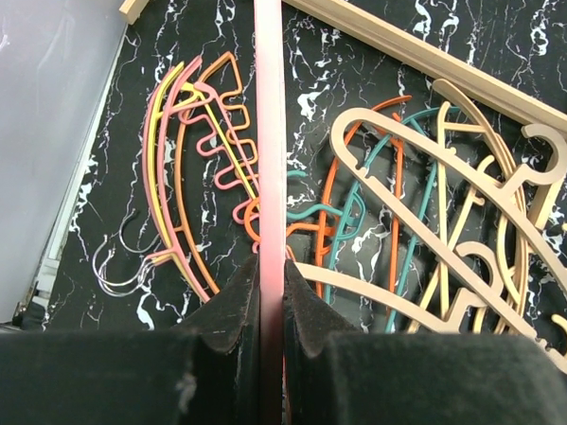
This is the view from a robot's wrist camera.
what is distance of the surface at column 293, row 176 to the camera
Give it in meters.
~0.475 m
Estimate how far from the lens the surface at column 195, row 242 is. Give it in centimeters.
~45.5 cm
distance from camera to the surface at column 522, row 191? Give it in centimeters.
~47.0 cm
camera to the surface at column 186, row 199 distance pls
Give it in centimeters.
~46.2 cm
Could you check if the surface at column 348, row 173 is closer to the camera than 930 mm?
yes
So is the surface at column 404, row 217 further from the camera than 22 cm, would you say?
yes
